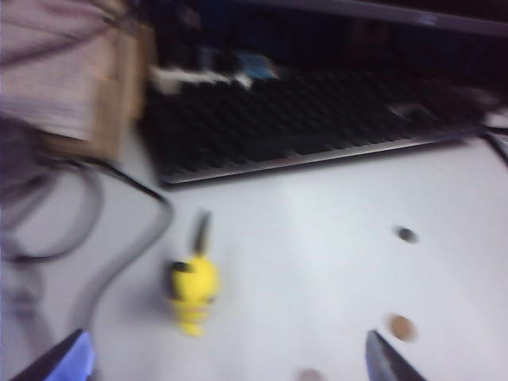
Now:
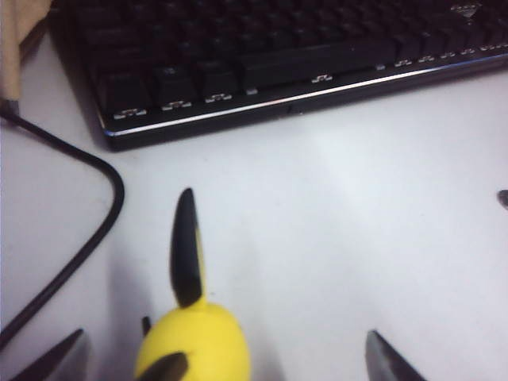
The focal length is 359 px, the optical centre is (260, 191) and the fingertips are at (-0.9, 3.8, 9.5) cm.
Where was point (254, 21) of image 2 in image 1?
[255, 121]
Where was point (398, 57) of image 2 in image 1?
[342, 143]
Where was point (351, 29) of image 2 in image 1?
[315, 126]
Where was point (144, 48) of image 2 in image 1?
[190, 136]
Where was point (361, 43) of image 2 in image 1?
[319, 134]
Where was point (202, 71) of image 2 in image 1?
[222, 150]
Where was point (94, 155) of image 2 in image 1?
[157, 193]
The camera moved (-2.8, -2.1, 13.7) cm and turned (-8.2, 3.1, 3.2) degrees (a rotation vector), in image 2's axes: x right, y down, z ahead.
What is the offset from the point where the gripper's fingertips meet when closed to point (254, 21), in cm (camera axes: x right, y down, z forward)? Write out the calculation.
Match in image 1: (255, 121)
Lens distortion: small
With the camera's turn undone = (255, 121) rotated by (8.2, -3.1, -3.2) degrees = (229, 66)
Shift in y = 66 − 21 = 45 px
Pixels from centre = 66 − 191 = -125 px
Depth = (focal length × move down − pixels from centre × move ahead) / shift = (359 × (-2.1) − (-125) × 13.7) / 45 = (-753.9 − (-1712.5)) / 45 = 958.6 / 45 = 21.3 cm
Right of the camera = (x − centre x) × depth / focal length = (254 − 260) × 21.3 / 359 = -0.4 cm
Down from the camera = (y − centre y) × depth / focal length = (21 − 191) × 21.3 / 359 = -10.1 cm
Offset = (right, down, depth) − fingertips = (-0.4, -10.1, 21.3) − (-0.9, 3.8, 9.5) = (0.5, -13.9, 11.8) cm
Would the fingertips close on that exact spot? no
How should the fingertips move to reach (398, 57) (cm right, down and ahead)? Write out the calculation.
Match in image 1: (342, 143)
Lens distortion: small
With the camera's turn undone = (342, 143) rotated by (8.2, -3.1, -3.2) degrees = (320, 86)
Shift in x = 320 − 398 = -78 px
Pixels from centre = 320 − 260 = 60 px
Depth = (focal length × move right − pixels from centre × move ahead) / shift = (359 × (-2.8) − 60 × 13.7) / (-78) = (-1005.2 − 822) / (-78) = -1827.2 / (-78) = 23.4 cm
Right of the camera ≈ 8.9 cm
Down from the camera ≈ -8.7 cm
Offset = (right, down, depth) − fingertips = (8.9, -8.7, 23.4) − (-0.9, 3.8, 9.5) = (9.8, -12.5, 13.9) cm
Would the fingertips close on that exact spot? no
